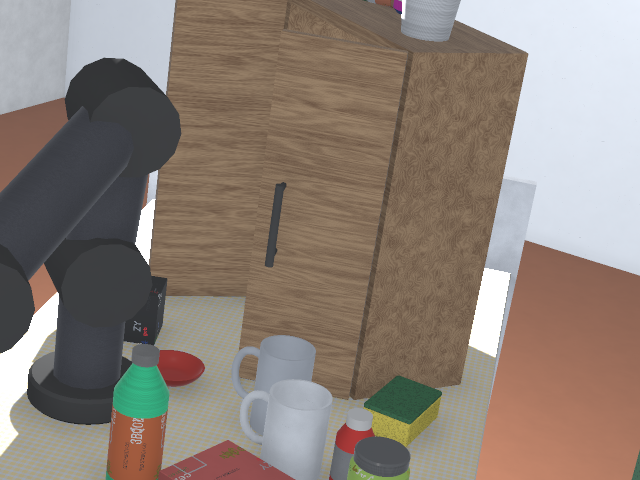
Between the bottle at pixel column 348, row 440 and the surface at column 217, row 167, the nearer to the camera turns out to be the bottle at pixel column 348, row 440.
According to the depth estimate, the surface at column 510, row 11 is 4.2 m from the camera.
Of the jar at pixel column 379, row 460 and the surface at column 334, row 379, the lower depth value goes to the jar at pixel column 379, row 460.
